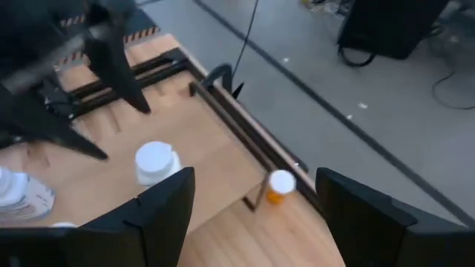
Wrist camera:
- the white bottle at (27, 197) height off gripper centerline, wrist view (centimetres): down by 10.5
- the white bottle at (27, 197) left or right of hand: left
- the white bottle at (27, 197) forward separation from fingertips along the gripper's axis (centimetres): 13.0
